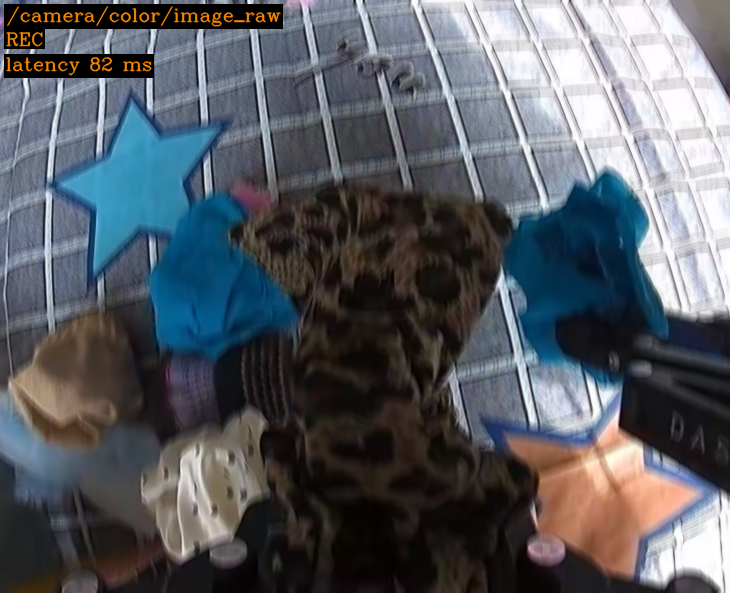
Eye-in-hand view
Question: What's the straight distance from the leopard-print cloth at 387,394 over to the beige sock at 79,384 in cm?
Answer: 18.6 cm

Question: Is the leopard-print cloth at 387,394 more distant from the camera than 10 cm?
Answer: no

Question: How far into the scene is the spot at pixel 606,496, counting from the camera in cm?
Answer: 24.5 cm

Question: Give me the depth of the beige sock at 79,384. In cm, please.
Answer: 20.5 cm

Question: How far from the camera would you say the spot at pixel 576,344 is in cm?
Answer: 17.4 cm

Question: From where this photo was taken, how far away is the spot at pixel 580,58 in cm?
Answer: 31.1 cm

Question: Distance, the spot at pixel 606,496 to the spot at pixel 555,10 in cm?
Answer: 34.5 cm

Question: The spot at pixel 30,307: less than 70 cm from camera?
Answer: yes

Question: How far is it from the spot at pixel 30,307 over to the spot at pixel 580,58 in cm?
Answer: 41.6 cm

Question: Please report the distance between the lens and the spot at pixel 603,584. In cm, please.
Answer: 6.4 cm

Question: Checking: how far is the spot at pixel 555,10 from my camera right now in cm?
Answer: 32.0 cm

